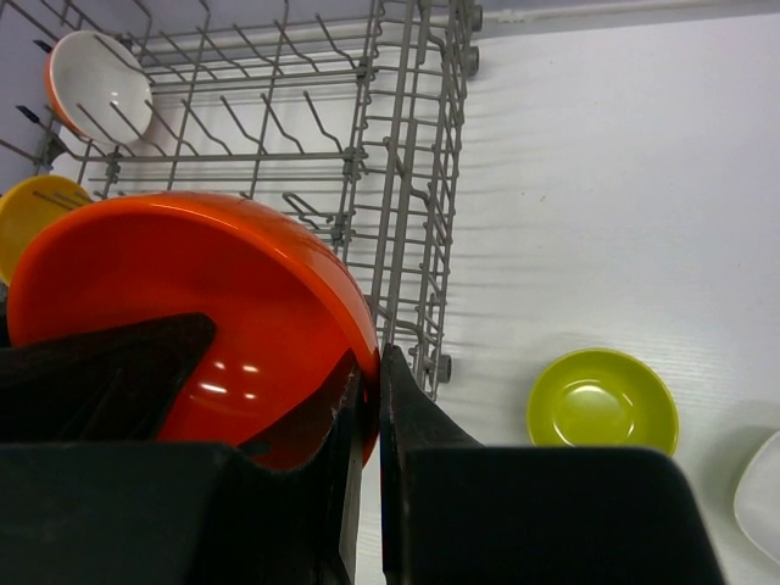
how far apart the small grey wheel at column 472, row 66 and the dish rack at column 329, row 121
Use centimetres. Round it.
16 centimetres
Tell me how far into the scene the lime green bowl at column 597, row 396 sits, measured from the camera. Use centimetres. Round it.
42 centimetres
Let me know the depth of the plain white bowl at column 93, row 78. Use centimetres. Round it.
52 centimetres
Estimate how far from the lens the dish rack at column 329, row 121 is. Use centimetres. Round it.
54 centimetres
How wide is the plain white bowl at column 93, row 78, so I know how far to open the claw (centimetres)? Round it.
12 centimetres
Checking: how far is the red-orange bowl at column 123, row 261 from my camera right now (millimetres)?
152 millimetres
